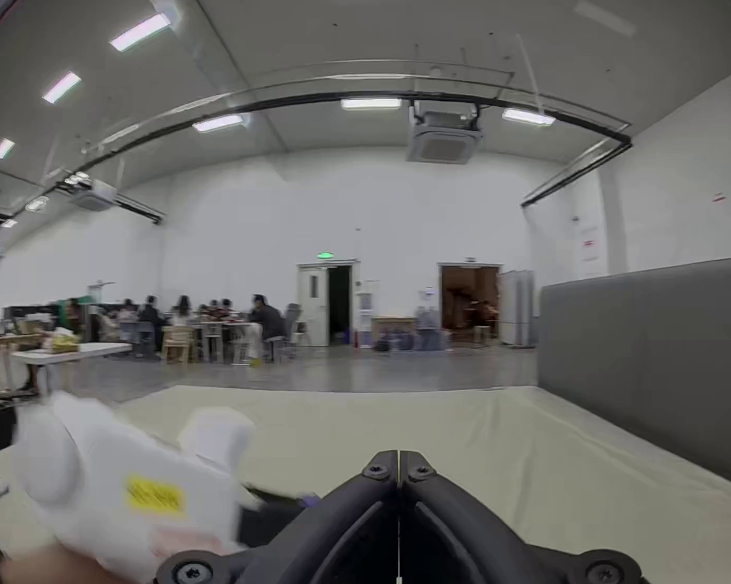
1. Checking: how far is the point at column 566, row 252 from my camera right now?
I'd say 654.4 centimeters.
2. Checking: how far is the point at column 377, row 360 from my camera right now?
I'd say 532.5 centimeters.
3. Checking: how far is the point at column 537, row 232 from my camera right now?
I'd say 664.1 centimeters.
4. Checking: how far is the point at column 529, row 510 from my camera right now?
I'd say 39.7 centimeters.
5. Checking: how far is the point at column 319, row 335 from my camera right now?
I'd say 707.0 centimeters.
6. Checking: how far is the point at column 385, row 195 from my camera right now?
I'd say 713.1 centimeters.
